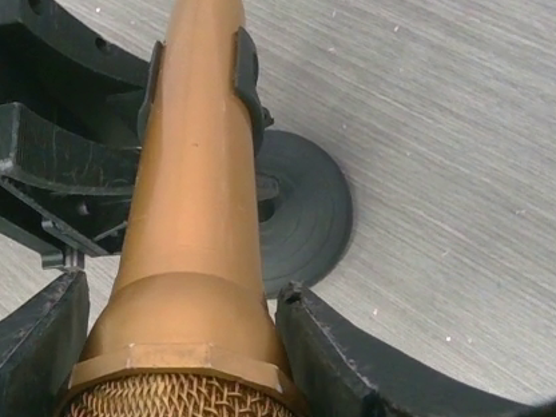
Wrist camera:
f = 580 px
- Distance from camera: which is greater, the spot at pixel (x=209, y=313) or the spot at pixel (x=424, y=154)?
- the spot at pixel (x=424, y=154)
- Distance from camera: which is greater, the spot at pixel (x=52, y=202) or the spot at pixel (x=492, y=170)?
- the spot at pixel (x=492, y=170)
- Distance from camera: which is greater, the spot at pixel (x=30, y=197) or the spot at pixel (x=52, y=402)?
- the spot at pixel (x=30, y=197)
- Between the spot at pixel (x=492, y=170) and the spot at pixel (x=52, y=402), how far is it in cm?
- ~32 cm
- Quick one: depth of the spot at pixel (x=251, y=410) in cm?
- ~9 cm
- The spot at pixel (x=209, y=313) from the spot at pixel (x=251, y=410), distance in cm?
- ~2 cm
